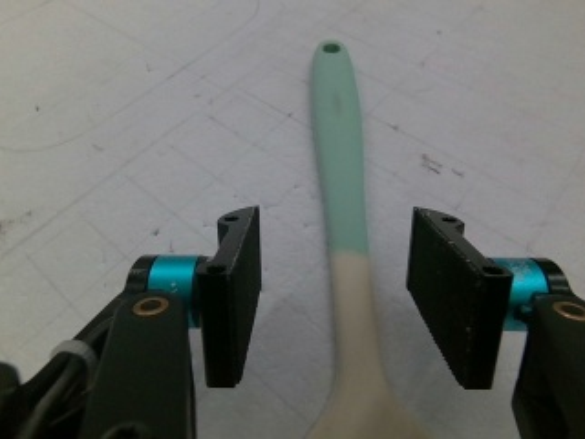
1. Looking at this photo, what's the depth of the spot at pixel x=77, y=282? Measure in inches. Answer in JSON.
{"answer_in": 4.6}
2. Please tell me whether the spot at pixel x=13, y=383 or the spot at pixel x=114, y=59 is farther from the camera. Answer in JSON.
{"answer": "spot at pixel x=114, y=59"}
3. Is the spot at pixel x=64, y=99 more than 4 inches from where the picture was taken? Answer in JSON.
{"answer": true}
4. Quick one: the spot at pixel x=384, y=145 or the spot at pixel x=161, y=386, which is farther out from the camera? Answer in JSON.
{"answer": "spot at pixel x=384, y=145"}
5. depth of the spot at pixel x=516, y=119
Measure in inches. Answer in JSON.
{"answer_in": 6.0}
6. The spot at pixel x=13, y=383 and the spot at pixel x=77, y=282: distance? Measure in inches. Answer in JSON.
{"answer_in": 2.9}
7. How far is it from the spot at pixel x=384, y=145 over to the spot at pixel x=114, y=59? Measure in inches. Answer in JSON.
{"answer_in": 5.0}
